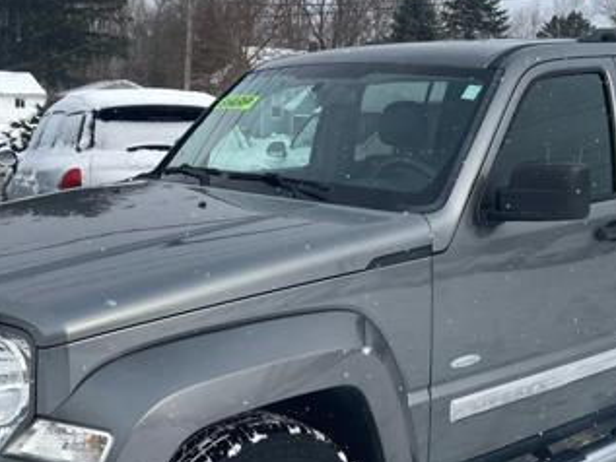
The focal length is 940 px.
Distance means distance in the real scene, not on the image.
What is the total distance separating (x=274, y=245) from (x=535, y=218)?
34.4 inches

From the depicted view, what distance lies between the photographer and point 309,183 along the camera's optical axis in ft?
11.0

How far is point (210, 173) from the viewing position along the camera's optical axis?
3.80 meters

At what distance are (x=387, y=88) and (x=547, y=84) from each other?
0.60 meters

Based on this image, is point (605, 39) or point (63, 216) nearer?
point (63, 216)

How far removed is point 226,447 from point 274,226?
0.76 m

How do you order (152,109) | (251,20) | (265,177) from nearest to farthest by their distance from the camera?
(265,177)
(152,109)
(251,20)

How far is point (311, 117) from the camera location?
374 cm

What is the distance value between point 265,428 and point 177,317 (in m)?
0.40

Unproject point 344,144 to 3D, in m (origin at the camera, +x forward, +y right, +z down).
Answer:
(3.50, 0.14, -0.32)

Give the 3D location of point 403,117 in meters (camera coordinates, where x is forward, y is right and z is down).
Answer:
(3.43, 0.35, -0.42)

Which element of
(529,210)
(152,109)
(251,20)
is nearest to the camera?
(529,210)

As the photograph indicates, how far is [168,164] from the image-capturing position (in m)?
4.16

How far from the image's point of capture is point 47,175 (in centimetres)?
747

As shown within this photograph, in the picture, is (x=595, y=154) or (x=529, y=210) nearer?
(x=529, y=210)

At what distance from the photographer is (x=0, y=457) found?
230 cm

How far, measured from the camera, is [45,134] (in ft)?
27.6

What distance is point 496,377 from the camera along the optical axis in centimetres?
313

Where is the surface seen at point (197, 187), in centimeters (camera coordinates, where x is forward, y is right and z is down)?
(369, -43, -17)

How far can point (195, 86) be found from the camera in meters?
38.9

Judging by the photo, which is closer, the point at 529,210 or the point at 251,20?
the point at 529,210

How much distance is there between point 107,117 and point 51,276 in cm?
539

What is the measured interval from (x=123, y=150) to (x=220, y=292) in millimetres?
5252
